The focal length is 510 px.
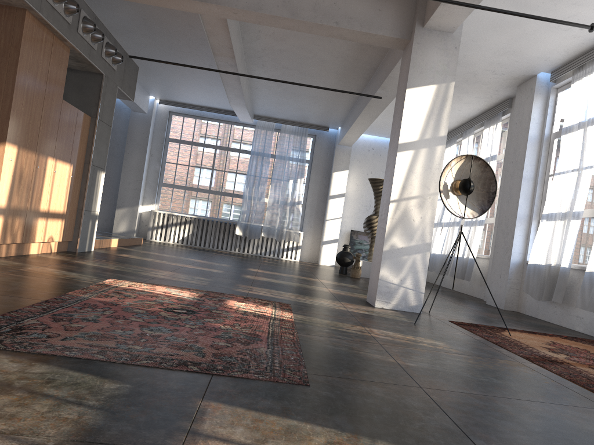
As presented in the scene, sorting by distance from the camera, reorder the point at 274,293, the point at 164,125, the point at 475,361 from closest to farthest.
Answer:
the point at 475,361 → the point at 274,293 → the point at 164,125

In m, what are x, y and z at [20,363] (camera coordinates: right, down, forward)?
(-1.29, 0.56, 2.22)

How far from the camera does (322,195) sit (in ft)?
49.7

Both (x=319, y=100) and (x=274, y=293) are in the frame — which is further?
(x=319, y=100)

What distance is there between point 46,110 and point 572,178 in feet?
23.4

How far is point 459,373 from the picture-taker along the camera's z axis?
328 cm

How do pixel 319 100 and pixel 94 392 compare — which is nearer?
pixel 94 392

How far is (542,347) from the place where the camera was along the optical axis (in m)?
4.86

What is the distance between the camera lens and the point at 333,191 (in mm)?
14780

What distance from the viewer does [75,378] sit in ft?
7.00

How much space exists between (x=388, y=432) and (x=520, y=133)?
797 centimetres

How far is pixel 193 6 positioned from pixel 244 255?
27.2 ft

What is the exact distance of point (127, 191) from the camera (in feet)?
46.9

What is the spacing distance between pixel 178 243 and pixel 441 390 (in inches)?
494

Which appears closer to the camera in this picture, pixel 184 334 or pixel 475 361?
pixel 184 334

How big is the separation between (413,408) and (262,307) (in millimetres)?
2595

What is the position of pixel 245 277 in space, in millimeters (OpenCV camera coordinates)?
(-1091, 650, 7661)

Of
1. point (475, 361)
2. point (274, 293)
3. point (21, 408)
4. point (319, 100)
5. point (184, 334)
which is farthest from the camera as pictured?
point (319, 100)

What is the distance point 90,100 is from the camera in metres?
7.73

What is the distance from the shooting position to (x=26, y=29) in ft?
18.2

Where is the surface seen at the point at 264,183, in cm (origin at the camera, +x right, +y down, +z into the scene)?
(-158, -145, 1481)

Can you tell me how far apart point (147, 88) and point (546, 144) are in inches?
387

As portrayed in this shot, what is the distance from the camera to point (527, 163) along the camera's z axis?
28.1 ft
